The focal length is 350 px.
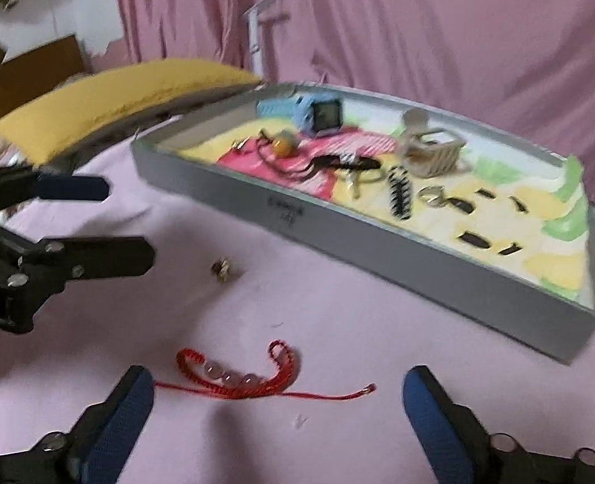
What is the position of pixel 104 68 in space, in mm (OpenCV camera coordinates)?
(-1362, -1307, 2009)

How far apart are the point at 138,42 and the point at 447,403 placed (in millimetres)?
2186

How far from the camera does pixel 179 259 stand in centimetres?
20.8

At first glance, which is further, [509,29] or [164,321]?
[509,29]

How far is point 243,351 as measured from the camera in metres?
0.158

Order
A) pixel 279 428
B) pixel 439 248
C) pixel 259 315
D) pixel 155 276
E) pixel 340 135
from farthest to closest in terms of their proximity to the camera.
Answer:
pixel 340 135 → pixel 155 276 → pixel 259 315 → pixel 439 248 → pixel 279 428

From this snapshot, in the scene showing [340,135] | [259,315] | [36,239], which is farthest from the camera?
[340,135]

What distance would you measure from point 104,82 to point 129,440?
81.2 cm

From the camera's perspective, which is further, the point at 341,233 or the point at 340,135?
the point at 340,135

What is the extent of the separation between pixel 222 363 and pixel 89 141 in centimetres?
55.9

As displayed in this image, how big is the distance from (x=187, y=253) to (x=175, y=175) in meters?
0.071

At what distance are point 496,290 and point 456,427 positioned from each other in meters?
0.093

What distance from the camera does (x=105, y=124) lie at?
54.1 centimetres

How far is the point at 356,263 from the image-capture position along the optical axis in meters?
0.194

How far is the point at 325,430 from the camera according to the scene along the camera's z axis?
129 mm

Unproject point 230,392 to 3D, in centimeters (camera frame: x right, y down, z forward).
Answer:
(-2.9, 6.6, 14.1)

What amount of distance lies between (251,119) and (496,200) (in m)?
0.273

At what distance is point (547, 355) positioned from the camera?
147 millimetres

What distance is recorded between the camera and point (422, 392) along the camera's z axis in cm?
9.6

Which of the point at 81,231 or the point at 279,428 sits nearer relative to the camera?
the point at 279,428

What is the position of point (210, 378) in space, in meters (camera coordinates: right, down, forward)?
(-0.040, 0.062, 0.147)

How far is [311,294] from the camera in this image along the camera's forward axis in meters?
0.186

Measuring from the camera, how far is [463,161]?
313 millimetres
